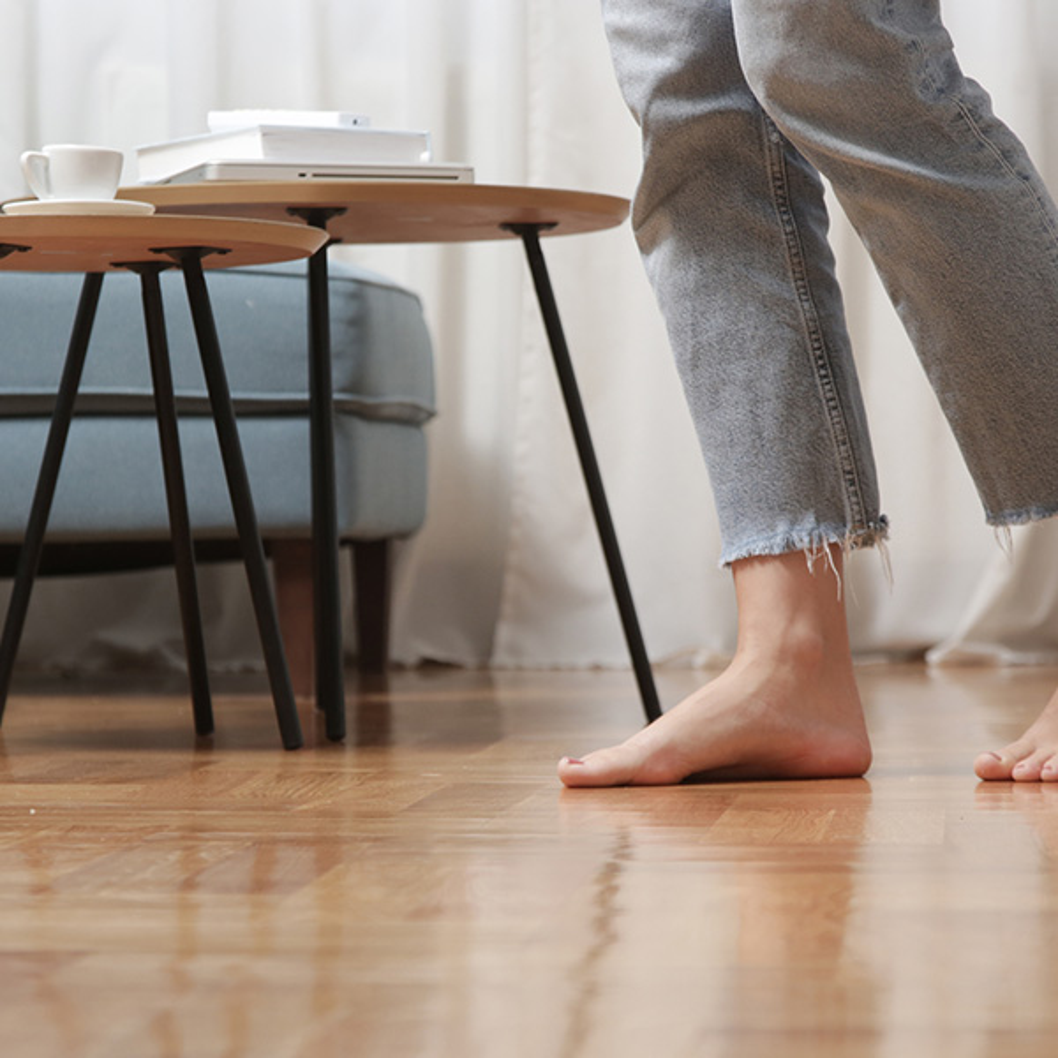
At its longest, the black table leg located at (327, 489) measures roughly 1.6 ft.
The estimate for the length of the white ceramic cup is 0.3 ft.
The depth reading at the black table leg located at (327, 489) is 8.0 ft.
